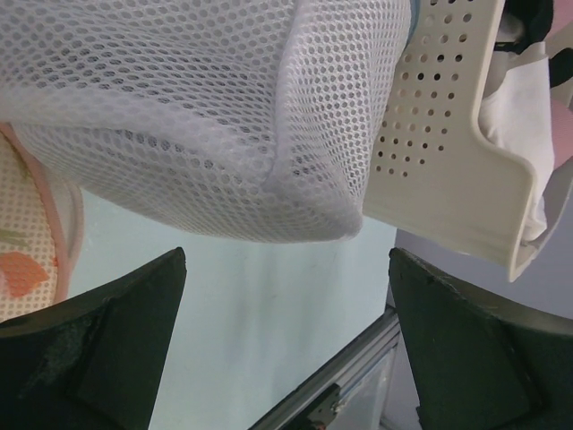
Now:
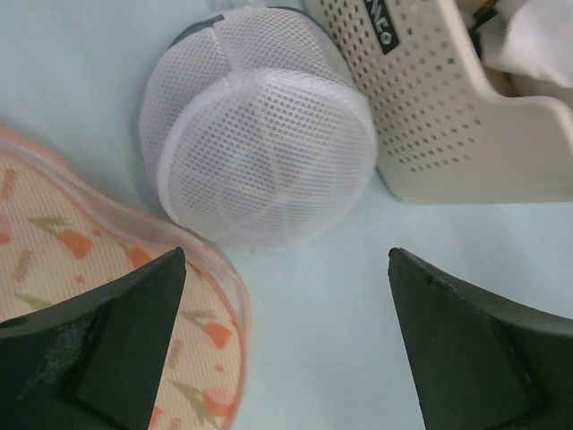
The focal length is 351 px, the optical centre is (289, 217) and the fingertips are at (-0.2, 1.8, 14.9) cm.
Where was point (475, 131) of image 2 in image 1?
[433, 155]
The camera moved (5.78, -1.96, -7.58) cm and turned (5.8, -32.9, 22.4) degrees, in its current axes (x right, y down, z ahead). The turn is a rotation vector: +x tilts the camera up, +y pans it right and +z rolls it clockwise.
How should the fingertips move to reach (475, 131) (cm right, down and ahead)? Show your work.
Same point in image 1: (433, 155)
Lens distortion: small
Corrected for the turn = (433, 155) rotated by (-5.8, 32.9, -22.4) degrees = (714, 39)
Parallax in x = 714 − 475 = 239 px
Pixels from centre = 714 − 289 = 425 px
Depth = (focal length × move right − pixels from centre × move ahead) / parallax = (351 × 5.78 − 425 × (-7.58)) / 239 = (2028.78 − (-3221.5)) / 239 = 5250.28 / 239 = 22.0 cm
Right of the camera ≈ 11.8 cm
Down from the camera ≈ -5.5 cm
Offset = (right, down, depth) − fingertips = (11.8, -5.5, 22.0) − (-0.2, 1.8, 14.9) = (12.0, -7.3, 7.1) cm
Between the fingers? no
